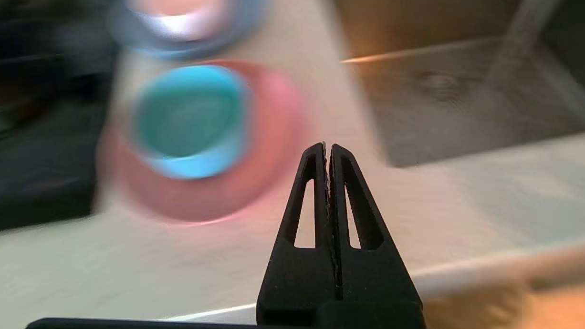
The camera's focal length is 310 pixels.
- Along the viewing direction, how far away is pixel column 581, row 184 (cm)? Roughly is fine. Return JSON.
- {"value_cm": 30}
- distance from camera to pixel column 501, row 56 (cm)? Roughly is fine. Return JSON.
- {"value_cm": 69}
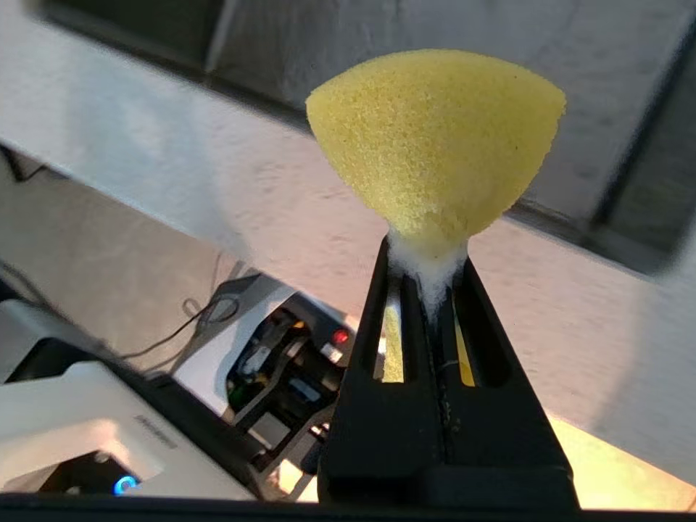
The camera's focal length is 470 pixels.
- Along the viewing direction, how far away is pixel column 533, row 63 (cm)? Roughly is fine. Return JSON.
- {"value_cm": 48}
- distance from camera to pixel column 562, row 379 (cm)? Roughly is fine. Return JSON.
- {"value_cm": 28}
